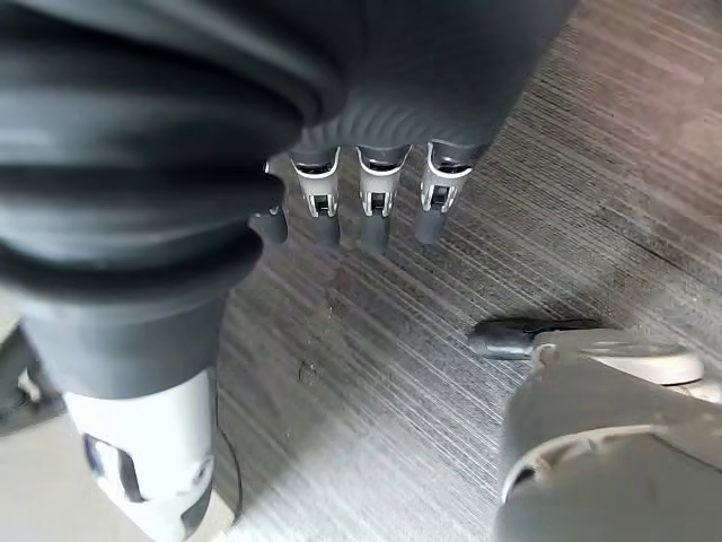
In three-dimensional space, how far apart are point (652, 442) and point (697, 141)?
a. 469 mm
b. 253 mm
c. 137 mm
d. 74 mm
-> a
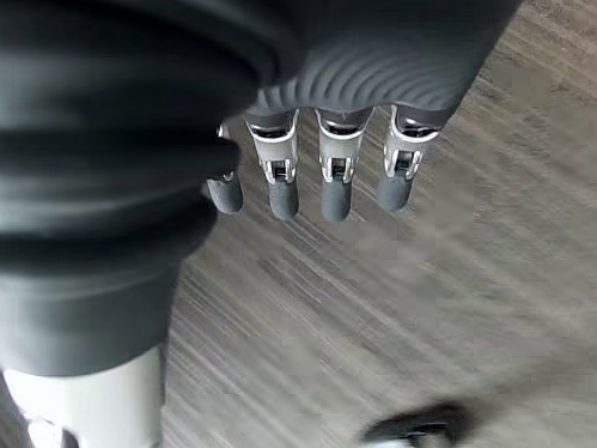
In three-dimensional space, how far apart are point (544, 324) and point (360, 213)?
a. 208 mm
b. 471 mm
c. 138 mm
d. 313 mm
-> d
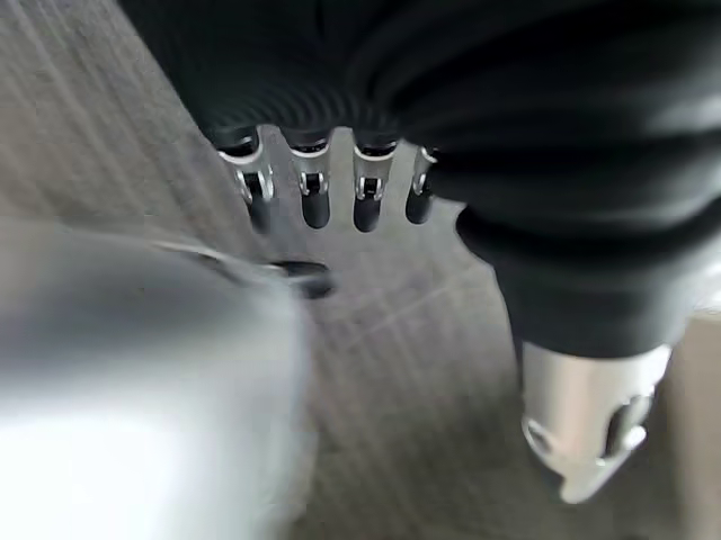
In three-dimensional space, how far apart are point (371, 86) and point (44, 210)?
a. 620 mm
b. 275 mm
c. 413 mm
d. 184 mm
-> a
